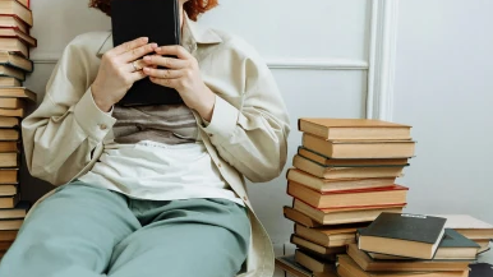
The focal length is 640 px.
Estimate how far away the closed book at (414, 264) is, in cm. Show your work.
Edge pixels: (346, 251), (467, 268)
Physical size ≈ 29.7 cm
Size in pixels = √((467 − 346)² + (268 − 251)²) = 122 px
Distance = focal length × physical size ÷ size in pixels = 640 × 29.7 ÷ 122 = 155.8 cm
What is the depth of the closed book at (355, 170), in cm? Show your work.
Edge pixels: (292, 165), (399, 176)
Physical size ≈ 29.8 cm
Size in pixels = √((399 − 292)² + (176 − 165)²) = 108 px
Distance = focal length × physical size ÷ size in pixels = 640 × 29.8 ÷ 108 = 176.6 cm
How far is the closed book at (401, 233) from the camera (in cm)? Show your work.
Edge pixels: (358, 231), (441, 238)
Physical size ≈ 19.6 cm
Size in pixels = √((441 − 358)² + (238 − 231)²) = 83 px
Distance = focal length × physical size ÷ size in pixels = 640 × 19.6 ÷ 83 = 151.1 cm
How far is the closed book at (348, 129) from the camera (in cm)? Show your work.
Edge pixels: (298, 128), (411, 130)
Physical size ≈ 30.8 cm
Size in pixels = √((411 − 298)² + (130 − 128)²) = 113 px
Distance = focal length × physical size ÷ size in pixels = 640 × 30.8 ÷ 113 = 174.4 cm
